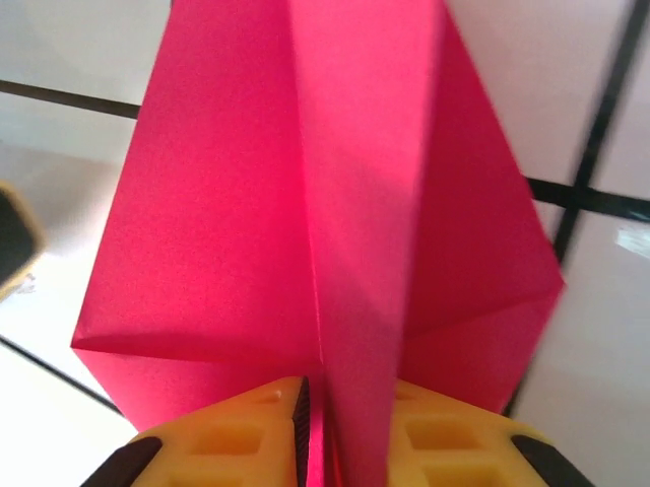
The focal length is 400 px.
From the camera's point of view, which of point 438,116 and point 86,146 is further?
point 86,146

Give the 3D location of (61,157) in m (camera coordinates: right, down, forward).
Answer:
(-0.086, -0.030, 0.130)

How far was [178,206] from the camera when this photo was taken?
0.093m

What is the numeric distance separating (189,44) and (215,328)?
65 millimetres

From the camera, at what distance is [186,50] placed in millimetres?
89

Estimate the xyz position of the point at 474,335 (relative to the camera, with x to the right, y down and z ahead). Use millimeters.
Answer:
(30, 18, 81)

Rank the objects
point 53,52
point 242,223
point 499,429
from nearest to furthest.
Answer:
point 499,429, point 242,223, point 53,52

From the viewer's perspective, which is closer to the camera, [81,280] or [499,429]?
[499,429]

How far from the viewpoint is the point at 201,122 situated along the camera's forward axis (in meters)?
0.090

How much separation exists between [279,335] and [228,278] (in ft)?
0.058

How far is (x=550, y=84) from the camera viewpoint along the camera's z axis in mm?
71

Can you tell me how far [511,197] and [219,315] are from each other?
6.8 cm

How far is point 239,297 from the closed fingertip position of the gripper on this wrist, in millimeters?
32

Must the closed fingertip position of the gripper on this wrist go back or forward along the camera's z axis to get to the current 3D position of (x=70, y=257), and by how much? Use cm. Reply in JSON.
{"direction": "forward", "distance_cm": 4.3}

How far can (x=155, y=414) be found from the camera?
0.321ft

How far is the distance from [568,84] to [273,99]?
0.057m

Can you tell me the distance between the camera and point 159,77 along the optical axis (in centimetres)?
9.0

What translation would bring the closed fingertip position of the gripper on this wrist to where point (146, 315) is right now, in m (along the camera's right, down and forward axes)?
(-0.045, -0.018, 0.002)

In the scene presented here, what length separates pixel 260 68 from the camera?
0.088 m

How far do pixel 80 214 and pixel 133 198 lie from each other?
0.051 metres

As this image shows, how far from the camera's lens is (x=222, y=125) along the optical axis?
3.53 inches

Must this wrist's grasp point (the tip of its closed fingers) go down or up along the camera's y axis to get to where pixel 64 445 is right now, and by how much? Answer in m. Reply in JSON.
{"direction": "down", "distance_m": 0.044}

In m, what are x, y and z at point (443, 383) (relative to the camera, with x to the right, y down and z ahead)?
(0.025, 0.028, 0.084)

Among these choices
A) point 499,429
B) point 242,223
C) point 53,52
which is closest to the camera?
point 499,429

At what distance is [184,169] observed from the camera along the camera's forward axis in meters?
0.092

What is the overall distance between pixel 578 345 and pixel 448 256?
3.0cm

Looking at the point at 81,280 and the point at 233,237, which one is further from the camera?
the point at 81,280
